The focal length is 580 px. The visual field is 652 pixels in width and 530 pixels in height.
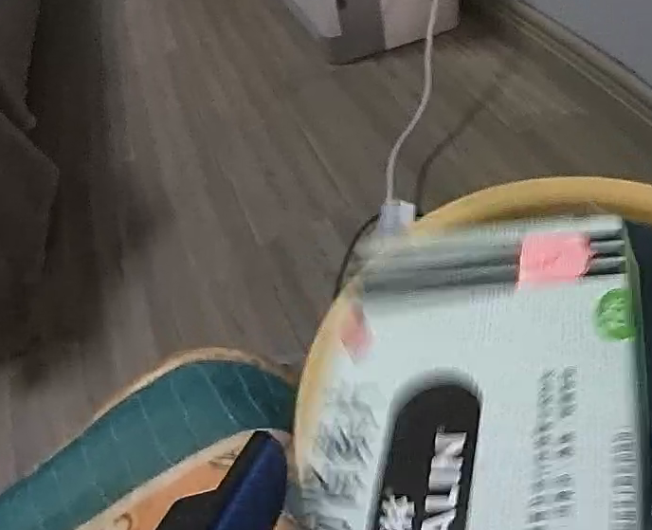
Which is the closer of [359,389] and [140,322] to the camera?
[359,389]

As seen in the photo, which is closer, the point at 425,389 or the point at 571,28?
the point at 425,389

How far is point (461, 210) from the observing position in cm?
27.7

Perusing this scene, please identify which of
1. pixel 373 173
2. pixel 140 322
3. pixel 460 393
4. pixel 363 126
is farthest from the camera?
pixel 363 126

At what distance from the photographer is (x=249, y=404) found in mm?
282

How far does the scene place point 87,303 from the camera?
67.4 centimetres

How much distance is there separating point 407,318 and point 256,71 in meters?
0.88

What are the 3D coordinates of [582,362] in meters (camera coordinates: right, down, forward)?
(0.048, 0.019, 0.102)

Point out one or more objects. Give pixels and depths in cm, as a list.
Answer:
- patterned rug (110, 466): 25.5 cm
- round bin (546, 191): 27.8 cm
- pale green medicine box (498, 466): 9.6 cm

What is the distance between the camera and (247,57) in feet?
3.20

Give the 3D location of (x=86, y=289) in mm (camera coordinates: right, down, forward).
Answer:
(-303, 28, 688)

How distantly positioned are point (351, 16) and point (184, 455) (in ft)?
2.46

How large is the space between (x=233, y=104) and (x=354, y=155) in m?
0.25

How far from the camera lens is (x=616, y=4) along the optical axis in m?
0.60

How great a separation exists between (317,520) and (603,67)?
2.420ft

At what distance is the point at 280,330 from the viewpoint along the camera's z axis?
1.930 ft

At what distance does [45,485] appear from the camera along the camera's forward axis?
0.25 metres

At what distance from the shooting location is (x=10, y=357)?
0.65m
